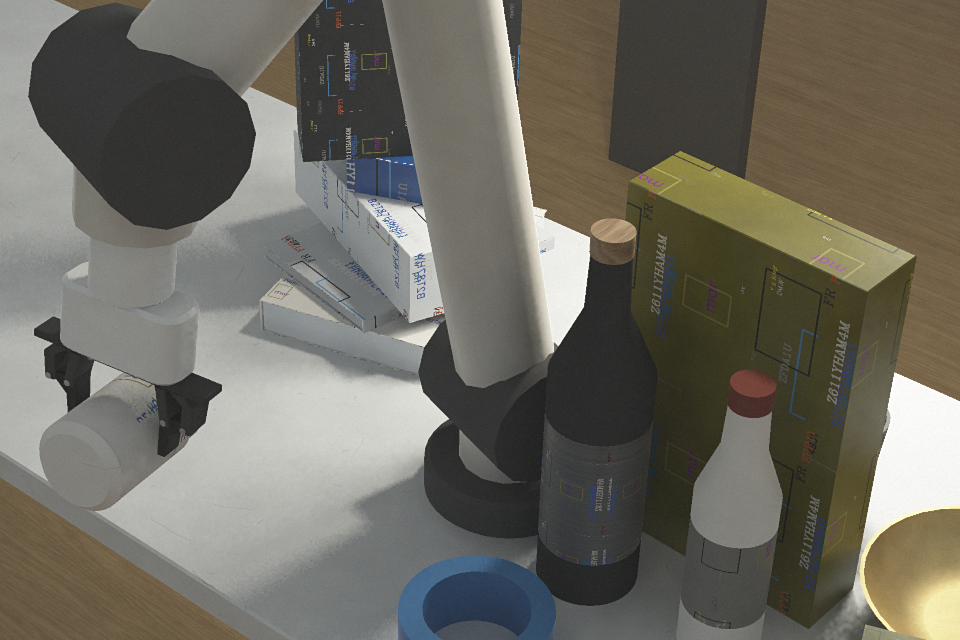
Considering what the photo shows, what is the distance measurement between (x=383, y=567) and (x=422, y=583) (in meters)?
0.088

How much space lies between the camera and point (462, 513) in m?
1.423

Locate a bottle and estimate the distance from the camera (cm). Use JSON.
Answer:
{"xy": [733, 522], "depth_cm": 124.4}

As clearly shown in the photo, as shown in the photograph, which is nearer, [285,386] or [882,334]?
[882,334]

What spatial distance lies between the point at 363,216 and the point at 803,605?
513 millimetres

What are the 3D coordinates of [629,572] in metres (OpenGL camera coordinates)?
(0.109, -0.184, -1.371)

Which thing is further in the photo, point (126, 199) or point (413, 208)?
point (413, 208)

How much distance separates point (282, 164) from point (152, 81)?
32.35 inches

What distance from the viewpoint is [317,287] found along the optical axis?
1.625 metres

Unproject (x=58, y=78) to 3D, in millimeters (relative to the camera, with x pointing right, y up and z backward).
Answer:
(-247, 141, -1099)

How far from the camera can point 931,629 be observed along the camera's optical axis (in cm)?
135.6

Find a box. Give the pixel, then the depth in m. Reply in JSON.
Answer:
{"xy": [783, 321], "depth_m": 1.247}

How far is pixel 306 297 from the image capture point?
162.8 cm

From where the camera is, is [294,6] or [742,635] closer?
[294,6]

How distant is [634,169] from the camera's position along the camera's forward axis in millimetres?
3425

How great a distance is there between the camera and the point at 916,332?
3036 mm

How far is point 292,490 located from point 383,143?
314 millimetres

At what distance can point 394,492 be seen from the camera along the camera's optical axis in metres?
1.470

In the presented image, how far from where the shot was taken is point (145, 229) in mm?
1118
